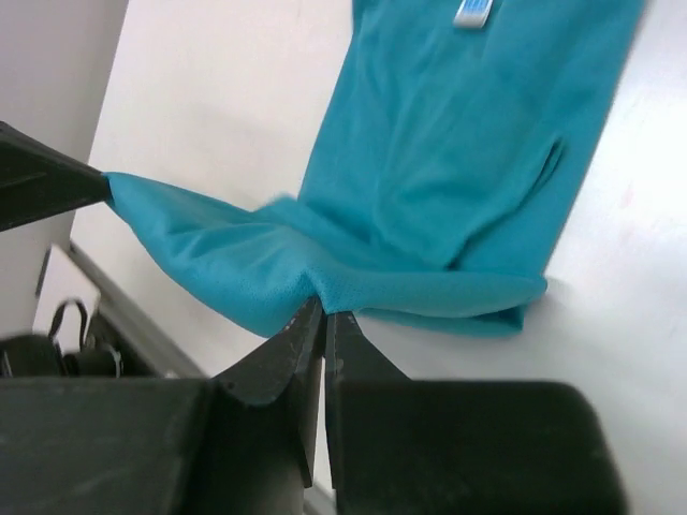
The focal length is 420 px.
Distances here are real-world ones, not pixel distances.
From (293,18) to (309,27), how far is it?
2.6cm

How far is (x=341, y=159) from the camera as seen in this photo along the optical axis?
0.356m

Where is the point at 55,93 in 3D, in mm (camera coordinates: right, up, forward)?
(-422, 249, 607)

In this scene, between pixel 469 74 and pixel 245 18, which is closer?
pixel 469 74

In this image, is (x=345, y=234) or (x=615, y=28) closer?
(x=615, y=28)

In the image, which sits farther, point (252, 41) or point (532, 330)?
point (252, 41)

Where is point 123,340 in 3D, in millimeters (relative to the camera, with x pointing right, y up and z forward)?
(-288, -101, 547)

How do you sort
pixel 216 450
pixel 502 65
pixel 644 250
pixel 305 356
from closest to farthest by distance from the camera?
pixel 216 450 < pixel 305 356 < pixel 644 250 < pixel 502 65

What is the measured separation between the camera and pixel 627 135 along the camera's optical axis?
239mm

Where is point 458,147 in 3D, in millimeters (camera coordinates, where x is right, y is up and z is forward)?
(80, 81, 293)

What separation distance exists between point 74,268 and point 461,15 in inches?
24.59

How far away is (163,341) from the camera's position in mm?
503

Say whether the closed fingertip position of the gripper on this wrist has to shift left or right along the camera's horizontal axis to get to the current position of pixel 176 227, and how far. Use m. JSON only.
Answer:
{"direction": "left", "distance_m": 0.077}

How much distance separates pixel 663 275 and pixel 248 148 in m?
0.361

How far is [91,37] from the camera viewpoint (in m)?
0.606

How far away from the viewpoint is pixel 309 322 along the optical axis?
117mm

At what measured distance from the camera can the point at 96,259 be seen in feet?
2.021

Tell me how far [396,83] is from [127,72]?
0.450 m

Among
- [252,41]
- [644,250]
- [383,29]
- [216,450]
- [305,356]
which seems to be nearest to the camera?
[216,450]

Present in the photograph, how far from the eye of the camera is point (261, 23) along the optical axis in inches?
16.79

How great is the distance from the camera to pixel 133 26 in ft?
1.906

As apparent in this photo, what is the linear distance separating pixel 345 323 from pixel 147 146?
52.7cm

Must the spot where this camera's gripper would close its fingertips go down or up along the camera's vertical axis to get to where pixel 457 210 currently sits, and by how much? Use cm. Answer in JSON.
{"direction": "up", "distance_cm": 5.4}

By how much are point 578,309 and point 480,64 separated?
175 millimetres

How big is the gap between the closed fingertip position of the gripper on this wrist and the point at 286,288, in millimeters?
21

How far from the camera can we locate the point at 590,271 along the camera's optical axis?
248mm

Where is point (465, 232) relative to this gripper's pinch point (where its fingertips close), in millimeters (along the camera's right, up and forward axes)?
(90, 38, 140)
